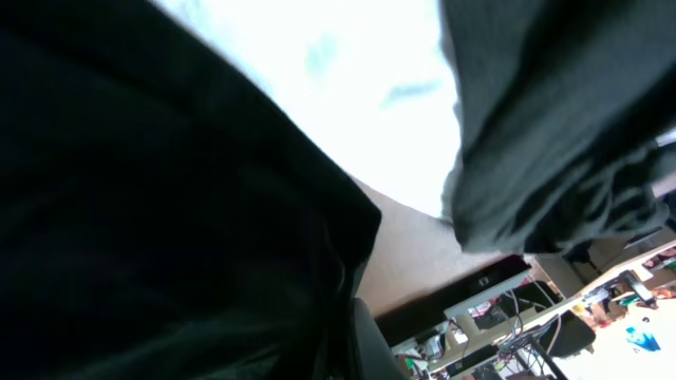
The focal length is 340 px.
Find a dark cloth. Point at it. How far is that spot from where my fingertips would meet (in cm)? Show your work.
Where the fingertips would meet: at (334, 314), depth ≈ 9.5 cm
Dark cloth: at (564, 61), depth ≈ 10.5 cm
Ahead = object depth − fingertip depth = 10.5 − 9.5 = 1.0 cm
Right of the fingertips ≈ 7.2 cm
Down from the fingertips ≈ -7.4 cm
Straight-line distance = √(ahead² + right² + down²) = √(1.0² + 7.2² + (-7.4)²) = 10.4 cm
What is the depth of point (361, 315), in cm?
7.9
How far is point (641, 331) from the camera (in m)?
2.37
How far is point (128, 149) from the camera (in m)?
0.09
